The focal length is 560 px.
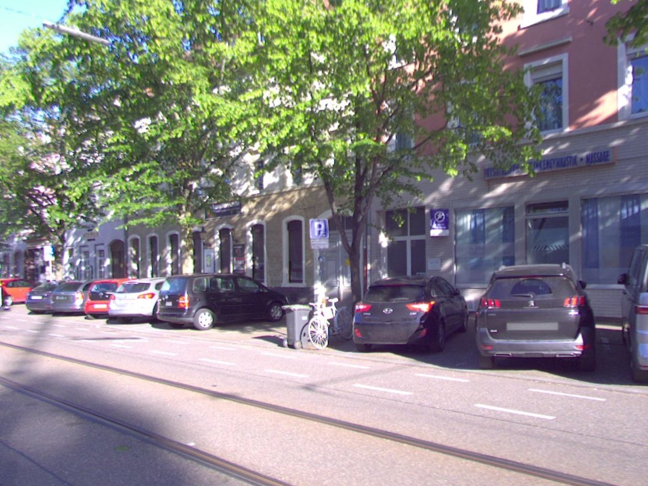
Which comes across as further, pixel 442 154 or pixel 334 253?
pixel 334 253

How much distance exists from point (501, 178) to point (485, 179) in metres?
0.55

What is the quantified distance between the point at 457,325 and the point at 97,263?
29947mm

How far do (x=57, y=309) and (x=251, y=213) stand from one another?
8432mm

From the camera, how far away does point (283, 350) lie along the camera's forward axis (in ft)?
38.6

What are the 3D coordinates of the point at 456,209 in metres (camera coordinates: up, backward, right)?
(1.01, -17.01, 4.14)

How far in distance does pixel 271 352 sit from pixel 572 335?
19.5 feet

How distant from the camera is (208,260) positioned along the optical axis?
88.8 feet

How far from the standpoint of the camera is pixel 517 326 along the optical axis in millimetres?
8071

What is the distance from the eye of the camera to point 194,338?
14934mm

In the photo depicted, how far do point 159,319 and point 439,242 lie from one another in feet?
28.8

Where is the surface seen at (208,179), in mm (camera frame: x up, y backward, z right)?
(2359, -22073, -4371)

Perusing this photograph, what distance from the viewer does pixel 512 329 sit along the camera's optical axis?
313 inches

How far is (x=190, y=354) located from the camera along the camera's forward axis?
11.1 metres

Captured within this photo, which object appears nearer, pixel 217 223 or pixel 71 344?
pixel 71 344

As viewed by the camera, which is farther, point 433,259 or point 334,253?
point 334,253

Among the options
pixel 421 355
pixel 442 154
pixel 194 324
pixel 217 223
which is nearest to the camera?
pixel 421 355

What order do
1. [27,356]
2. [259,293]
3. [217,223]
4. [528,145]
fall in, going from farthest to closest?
[217,223] > [259,293] > [528,145] > [27,356]

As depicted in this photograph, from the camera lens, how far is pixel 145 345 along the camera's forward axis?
12966mm

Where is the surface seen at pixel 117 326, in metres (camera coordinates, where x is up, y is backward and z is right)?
(-2.71, -19.16, -6.78)

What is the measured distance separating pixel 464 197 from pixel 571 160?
3.41m

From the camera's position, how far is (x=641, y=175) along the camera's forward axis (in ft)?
42.5

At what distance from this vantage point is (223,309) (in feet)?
56.1
